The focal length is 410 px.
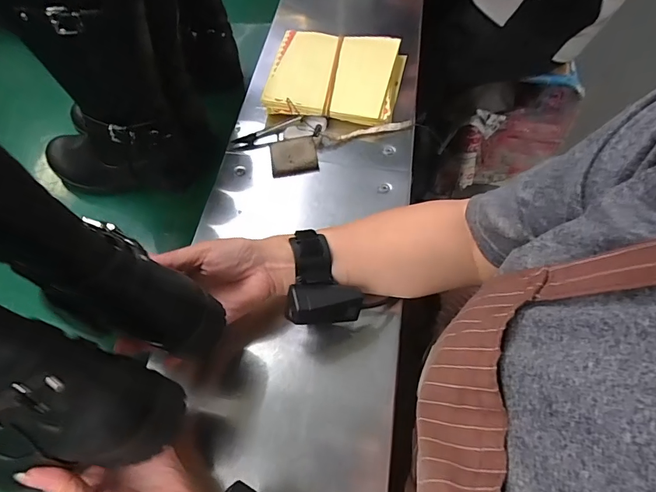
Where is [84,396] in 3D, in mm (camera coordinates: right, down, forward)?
(-143, 89, 228)

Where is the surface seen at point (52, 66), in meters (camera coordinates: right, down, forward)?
(-0.276, -0.180, 0.385)

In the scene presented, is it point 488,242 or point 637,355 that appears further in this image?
point 488,242

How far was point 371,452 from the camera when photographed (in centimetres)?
74.6

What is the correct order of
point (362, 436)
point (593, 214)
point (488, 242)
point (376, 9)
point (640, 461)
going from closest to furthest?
1. point (640, 461)
2. point (593, 214)
3. point (488, 242)
4. point (362, 436)
5. point (376, 9)

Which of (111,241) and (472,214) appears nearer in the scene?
(111,241)

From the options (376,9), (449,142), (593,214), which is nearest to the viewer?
(593,214)

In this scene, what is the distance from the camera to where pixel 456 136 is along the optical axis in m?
1.220

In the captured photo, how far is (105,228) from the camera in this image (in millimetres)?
281

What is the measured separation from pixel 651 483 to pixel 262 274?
0.286m

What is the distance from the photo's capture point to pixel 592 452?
0.637ft

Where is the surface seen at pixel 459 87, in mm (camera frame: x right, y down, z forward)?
(328, -402, 1086)

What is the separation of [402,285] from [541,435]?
207 millimetres

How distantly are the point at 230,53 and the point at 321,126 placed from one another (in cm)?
19.2

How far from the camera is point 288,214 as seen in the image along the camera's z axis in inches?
21.75

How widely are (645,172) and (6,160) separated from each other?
34.0 cm

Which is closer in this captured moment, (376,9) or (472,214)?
(472,214)

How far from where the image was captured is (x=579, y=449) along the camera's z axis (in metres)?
0.199

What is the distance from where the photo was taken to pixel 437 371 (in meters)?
0.282

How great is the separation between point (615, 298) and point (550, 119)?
3.508 ft

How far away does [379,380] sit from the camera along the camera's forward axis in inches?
30.99

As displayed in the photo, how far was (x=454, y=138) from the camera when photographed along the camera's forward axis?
122.5 centimetres

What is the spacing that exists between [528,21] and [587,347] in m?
0.985
